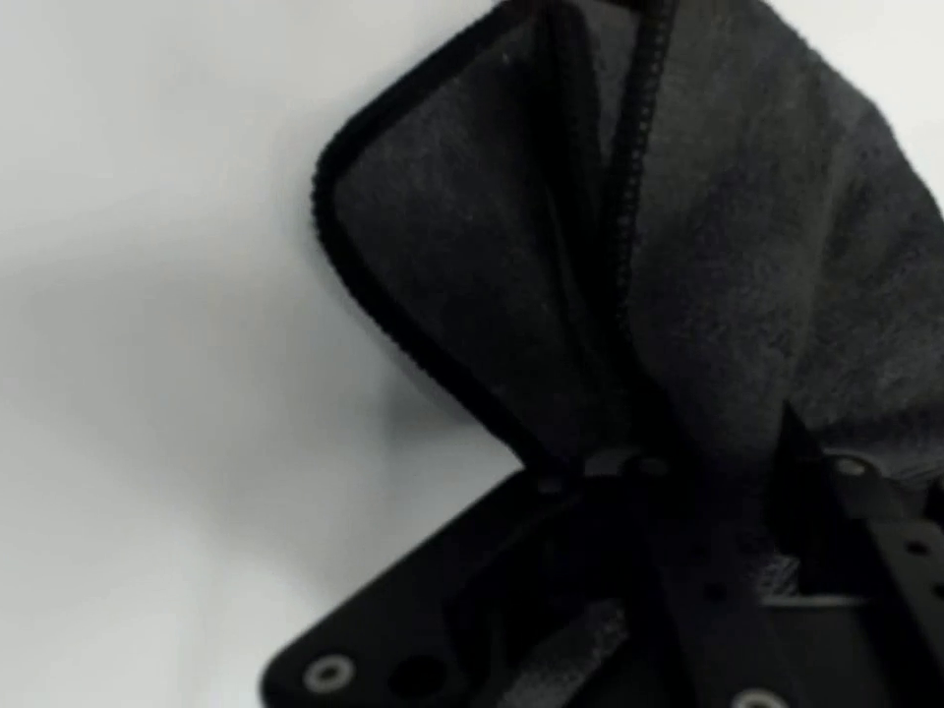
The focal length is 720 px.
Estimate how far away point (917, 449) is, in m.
0.156
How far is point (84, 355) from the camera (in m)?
0.157
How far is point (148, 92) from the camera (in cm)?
15.4
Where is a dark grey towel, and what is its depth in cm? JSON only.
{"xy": [790, 286], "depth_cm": 13.5}
